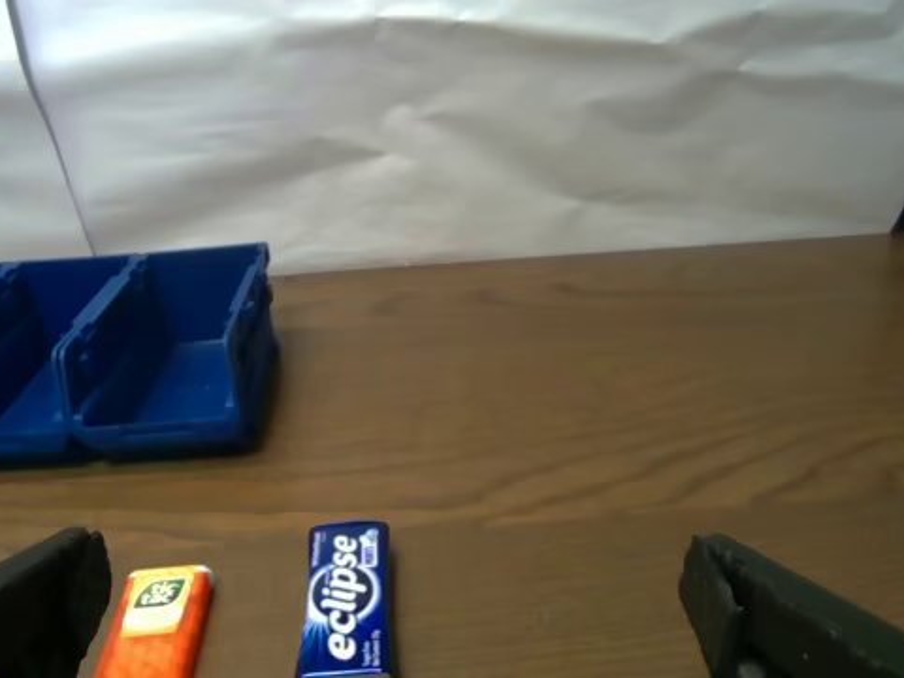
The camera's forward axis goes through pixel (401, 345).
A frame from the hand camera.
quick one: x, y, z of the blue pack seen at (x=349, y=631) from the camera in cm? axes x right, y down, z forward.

(-2.1, 11.6, 24.9)

